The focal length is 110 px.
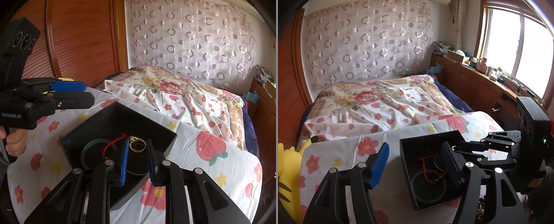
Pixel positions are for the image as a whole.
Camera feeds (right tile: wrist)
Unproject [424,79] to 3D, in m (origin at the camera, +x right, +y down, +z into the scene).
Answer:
(0.108, -0.434, 1.179)

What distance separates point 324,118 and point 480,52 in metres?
2.31

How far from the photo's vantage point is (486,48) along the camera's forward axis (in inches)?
49.22

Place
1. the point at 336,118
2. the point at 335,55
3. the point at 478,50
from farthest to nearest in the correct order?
the point at 478,50
the point at 335,55
the point at 336,118

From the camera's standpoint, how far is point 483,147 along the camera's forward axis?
0.497ft

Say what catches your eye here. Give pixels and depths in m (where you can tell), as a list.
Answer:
- bed (381,103): 0.801 m
- green bangle (416,193)
- gold ring (454,147)
- dark bangle (412,184)
- yellow plush toy (286,172)
- red cord bracelet (426,165)

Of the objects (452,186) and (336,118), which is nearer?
(452,186)

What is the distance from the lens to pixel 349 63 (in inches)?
52.47

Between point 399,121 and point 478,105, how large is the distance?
1151 mm

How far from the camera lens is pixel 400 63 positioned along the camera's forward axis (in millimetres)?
1752

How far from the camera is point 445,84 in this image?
1781 millimetres

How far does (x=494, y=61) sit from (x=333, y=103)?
2.27 metres

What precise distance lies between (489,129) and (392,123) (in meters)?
0.54

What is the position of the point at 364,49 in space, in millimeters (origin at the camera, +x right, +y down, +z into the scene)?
(-821, -1084, 1304)

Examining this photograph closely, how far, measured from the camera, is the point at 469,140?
0.881 feet

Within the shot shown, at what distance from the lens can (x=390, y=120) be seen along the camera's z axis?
67.6 cm

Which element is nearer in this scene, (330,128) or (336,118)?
(330,128)

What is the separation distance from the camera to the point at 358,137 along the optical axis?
0.24 m
